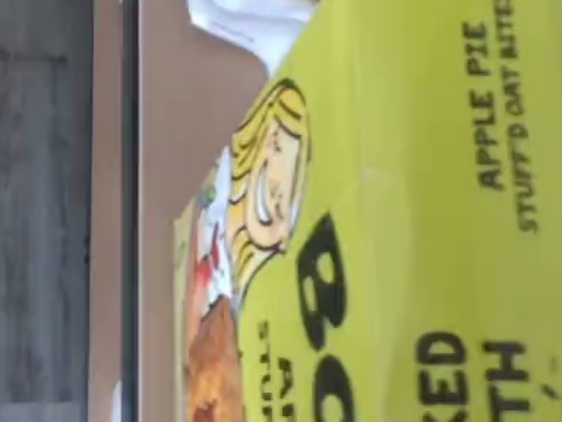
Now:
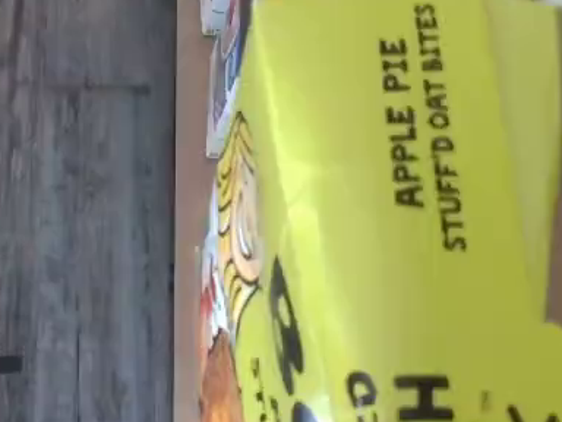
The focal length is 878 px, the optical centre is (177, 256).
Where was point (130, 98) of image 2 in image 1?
[47, 69]
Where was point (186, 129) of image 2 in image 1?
[102, 100]
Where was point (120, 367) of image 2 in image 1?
[35, 342]
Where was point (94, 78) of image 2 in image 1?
[9, 47]
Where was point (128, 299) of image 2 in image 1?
[43, 273]
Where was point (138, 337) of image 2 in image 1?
[53, 312]
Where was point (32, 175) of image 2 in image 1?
out of view
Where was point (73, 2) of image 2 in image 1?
out of view
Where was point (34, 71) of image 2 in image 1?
out of view
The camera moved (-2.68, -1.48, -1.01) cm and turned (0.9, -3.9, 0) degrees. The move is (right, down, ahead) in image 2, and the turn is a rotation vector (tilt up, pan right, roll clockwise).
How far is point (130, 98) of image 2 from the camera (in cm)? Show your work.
In image 1: (47, 69)
Lens distortion: small
Without the rotation = (47, 69) rotated by (-0.9, 3.9, 0) degrees = (108, 85)
Parallax in x = 108 - 130 = -22 px
Pixels from centre = 108 - 177 = -69 px
Depth = (focal length · move right - pixels from centre · move ahead) / parallax = (878 · (-2.68) - (-69) · (-1.01)) / (-22) = (-2353.04 - 69.69) / (-22) = -2422.73 / (-22) = 110.1 cm
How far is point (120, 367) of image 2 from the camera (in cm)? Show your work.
In image 1: (35, 342)
Lens distortion: small
Without the rotation = (35, 342) rotated by (-0.9, 3.9, 0) degrees = (96, 355)
Parallax in x = 96 - 120 = -24 px
Pixels from centre = 96 - 177 = -81 px
Depth = (focal length · move right - pixels from centre · move ahead) / parallax = (878 · (-2.68) - (-81) · (-1.01)) / (-24) = (-2353.04 - 81.81) / (-24) = -2434.85 / (-24) = 101.5 cm
